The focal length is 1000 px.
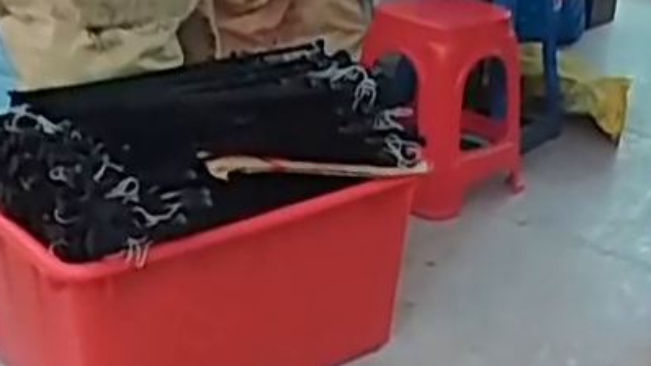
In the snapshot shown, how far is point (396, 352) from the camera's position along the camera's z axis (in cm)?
192.5

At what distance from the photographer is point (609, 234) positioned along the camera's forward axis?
242.6 centimetres

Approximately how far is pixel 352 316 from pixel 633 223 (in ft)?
3.069

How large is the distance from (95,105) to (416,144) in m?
0.562

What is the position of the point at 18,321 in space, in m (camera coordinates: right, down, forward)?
(-0.497, 0.226, 1.668)

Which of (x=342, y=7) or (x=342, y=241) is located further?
(x=342, y=7)

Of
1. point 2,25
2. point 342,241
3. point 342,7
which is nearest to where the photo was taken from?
point 342,241

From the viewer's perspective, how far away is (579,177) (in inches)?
107.31

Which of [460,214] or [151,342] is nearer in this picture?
[151,342]

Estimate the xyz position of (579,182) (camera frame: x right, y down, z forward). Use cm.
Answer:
(69.5, -0.3, 269.2)

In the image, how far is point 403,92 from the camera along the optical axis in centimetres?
253.9

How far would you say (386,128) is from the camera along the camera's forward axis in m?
1.812

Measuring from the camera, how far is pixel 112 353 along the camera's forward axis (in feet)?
5.188

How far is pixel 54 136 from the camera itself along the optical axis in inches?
61.94

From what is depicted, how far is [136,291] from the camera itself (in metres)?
1.515

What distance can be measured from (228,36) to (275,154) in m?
0.890

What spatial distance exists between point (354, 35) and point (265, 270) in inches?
52.32

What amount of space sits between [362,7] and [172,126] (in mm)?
1290

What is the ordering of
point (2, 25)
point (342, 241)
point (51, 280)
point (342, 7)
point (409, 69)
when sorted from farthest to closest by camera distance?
1. point (342, 7)
2. point (409, 69)
3. point (2, 25)
4. point (342, 241)
5. point (51, 280)

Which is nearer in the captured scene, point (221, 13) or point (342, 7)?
point (221, 13)

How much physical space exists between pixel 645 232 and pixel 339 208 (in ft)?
3.499

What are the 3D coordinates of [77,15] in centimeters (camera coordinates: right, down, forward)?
(-45.0, -30.5, 187.9)

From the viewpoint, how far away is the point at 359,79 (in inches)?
71.22
